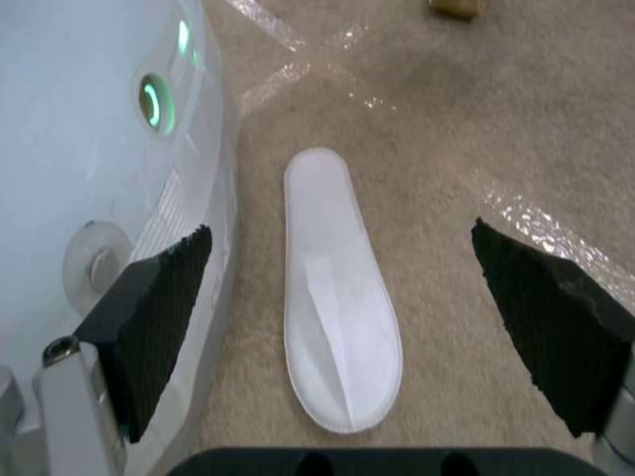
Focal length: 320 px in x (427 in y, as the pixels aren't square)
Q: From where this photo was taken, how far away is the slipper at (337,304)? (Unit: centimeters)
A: 31.8 cm
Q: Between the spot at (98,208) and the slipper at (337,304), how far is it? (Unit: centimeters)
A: 21.4 cm
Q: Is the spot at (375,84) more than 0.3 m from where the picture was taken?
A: yep
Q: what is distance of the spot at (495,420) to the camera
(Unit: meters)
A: 0.272 m
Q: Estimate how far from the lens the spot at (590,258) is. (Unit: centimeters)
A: 34.2 cm
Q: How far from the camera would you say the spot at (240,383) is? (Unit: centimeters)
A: 30.1 cm
